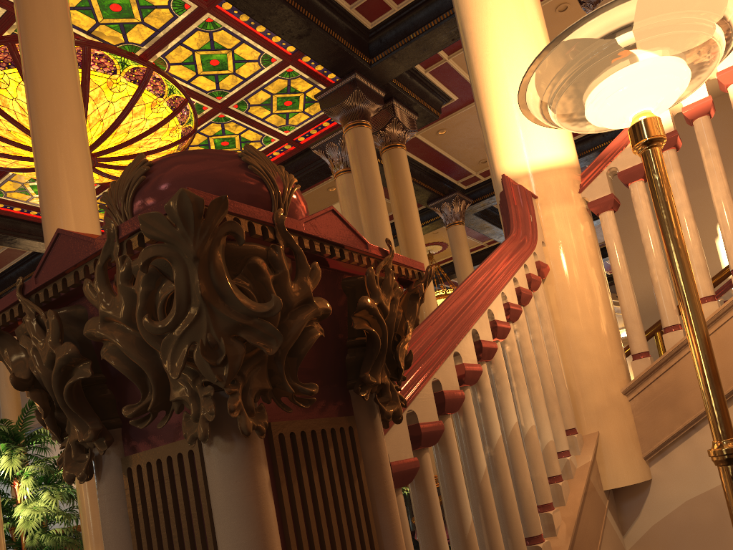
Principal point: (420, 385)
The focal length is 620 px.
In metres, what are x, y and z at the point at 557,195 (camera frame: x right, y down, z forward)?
(0.53, -0.72, 2.36)

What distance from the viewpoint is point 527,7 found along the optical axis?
2470mm

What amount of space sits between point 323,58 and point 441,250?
870cm

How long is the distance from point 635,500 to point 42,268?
2.11 meters

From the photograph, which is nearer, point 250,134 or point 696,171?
point 250,134

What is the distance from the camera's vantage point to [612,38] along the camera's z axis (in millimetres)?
1408

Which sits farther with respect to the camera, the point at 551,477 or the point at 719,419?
the point at 551,477

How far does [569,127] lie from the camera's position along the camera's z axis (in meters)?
1.72

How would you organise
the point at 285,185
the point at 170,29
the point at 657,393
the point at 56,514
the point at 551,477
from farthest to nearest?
the point at 170,29, the point at 56,514, the point at 657,393, the point at 551,477, the point at 285,185

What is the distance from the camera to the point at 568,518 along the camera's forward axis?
1.85 m

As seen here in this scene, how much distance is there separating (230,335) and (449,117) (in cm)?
982

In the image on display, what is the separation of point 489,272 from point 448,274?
1543 cm

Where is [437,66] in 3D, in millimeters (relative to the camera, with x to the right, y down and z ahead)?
(226, -4242, 8261)

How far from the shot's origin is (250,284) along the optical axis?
71 cm

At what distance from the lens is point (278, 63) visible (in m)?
7.57

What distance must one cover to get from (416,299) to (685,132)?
12.2 m

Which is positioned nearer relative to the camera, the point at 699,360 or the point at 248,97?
the point at 699,360

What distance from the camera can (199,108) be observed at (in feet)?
26.6

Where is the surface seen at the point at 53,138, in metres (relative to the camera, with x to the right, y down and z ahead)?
(-2.45, -1.66, 4.17)

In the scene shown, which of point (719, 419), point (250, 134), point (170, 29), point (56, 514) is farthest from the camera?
point (250, 134)

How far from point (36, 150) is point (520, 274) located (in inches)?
151

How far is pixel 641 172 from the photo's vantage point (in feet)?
7.51

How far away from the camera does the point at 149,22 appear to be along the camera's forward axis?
6531 millimetres
